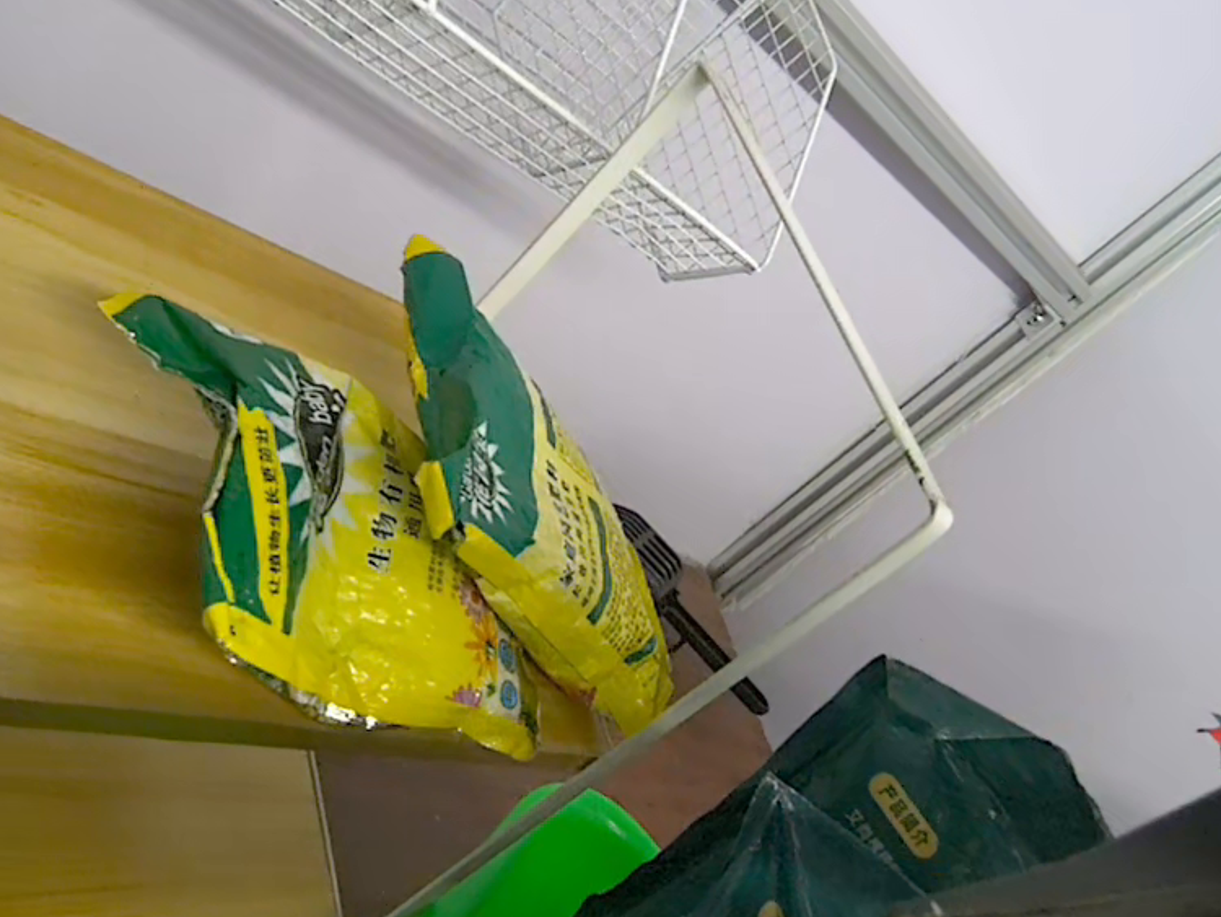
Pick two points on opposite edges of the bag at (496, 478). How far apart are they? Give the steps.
True size ≈ 15.1 cm
Endpoints: (410, 343), (652, 720)
Size in pixels = √((652 − 410)² + (720 − 343)²) = 448 px
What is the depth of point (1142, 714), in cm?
81.6
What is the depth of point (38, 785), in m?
0.42
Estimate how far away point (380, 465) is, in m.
0.33
